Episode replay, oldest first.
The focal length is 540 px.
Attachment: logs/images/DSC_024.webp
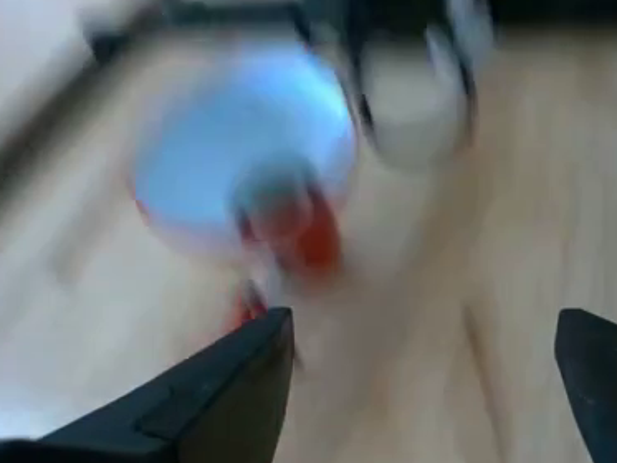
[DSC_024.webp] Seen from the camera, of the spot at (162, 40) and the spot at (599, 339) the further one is the spot at (162, 40).
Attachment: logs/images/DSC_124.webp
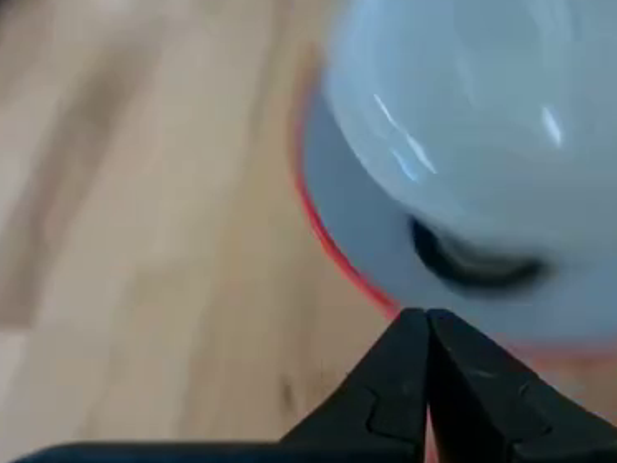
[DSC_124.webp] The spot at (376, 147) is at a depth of 117 mm.
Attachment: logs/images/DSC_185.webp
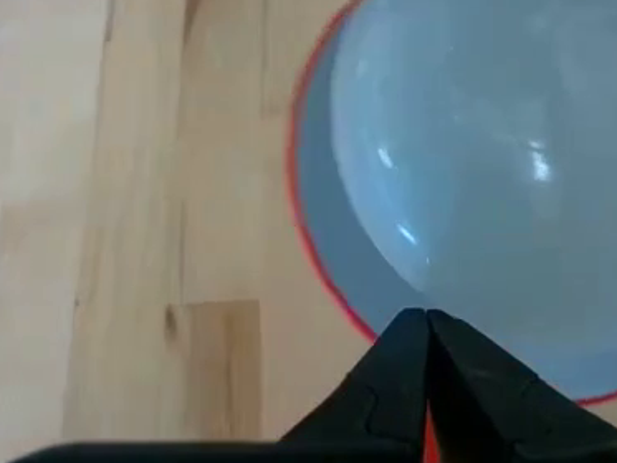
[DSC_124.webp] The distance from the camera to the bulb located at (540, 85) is 111 mm.
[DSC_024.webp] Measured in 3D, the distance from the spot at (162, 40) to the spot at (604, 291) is 598 mm.
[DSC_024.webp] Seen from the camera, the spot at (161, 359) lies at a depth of 389 mm.
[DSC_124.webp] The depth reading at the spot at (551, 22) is 115 mm.
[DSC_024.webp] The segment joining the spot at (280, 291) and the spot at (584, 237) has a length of 216 mm.
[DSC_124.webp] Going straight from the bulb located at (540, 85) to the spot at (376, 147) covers 38 mm.
